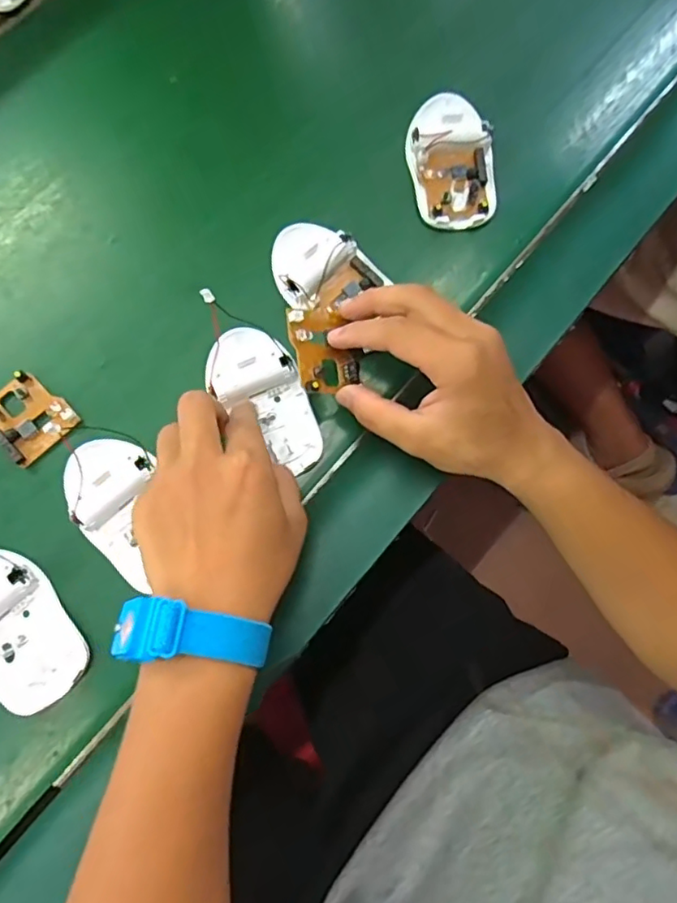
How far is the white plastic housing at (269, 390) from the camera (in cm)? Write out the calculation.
Edges: (214, 342), (323, 450)
Actual size ≈ 9.5 cm
Apparent size = √((323 - 214)² + (450 - 342)²) = 153 px
Focal length ≈ 580 px
Distance = focal length × actual size / apparent size = 580 × 9.5 / 153 = 36.0 cm
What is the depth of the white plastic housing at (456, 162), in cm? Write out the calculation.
Edges: (445, 92), (454, 231)
Actual size ≈ 9.4 cm
Apparent size = √((454 - 445)² + (231 - 92)²) = 139 px
Distance = focal length × actual size / apparent size = 580 × 9.4 / 139 = 39.2 cm
